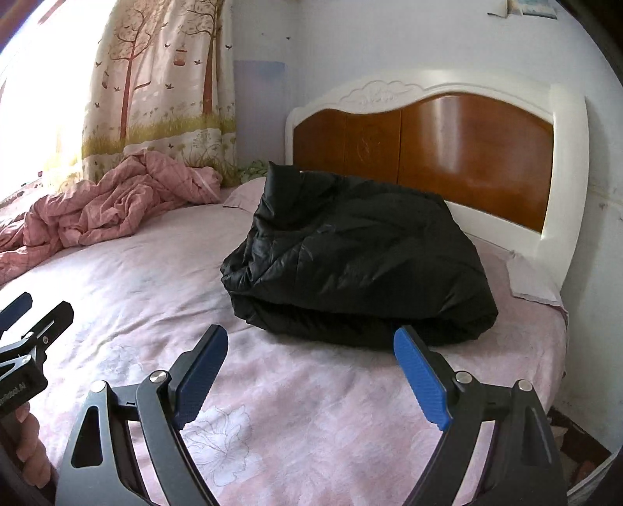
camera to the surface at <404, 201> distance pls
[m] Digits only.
0.262
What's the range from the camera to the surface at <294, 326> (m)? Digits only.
0.217
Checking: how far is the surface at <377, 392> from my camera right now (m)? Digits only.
0.163
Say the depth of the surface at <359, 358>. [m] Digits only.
0.200
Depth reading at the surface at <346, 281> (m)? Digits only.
0.185
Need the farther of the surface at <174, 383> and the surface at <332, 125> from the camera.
surface at <332, 125>
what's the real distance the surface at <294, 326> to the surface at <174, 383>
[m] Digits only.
0.155
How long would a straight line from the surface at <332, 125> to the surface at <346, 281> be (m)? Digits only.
0.980
